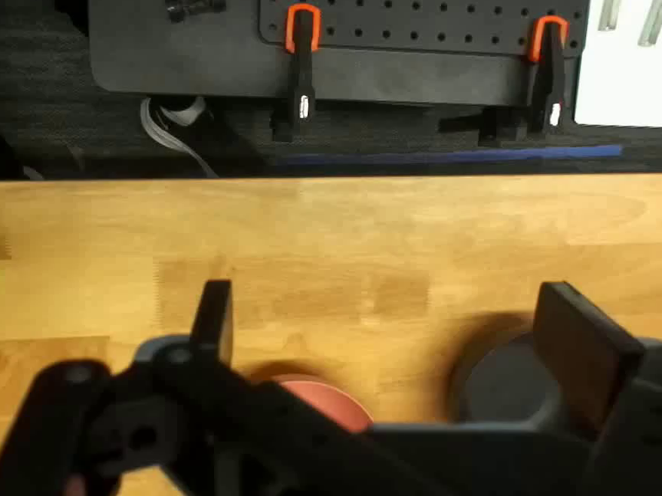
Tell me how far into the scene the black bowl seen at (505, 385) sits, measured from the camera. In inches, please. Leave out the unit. 23.9
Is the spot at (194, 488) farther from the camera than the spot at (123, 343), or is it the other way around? spot at (123, 343)
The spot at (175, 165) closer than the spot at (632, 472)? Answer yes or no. no
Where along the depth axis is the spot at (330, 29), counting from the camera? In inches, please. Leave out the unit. 20.9
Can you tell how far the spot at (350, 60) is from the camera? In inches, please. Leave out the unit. 21.3
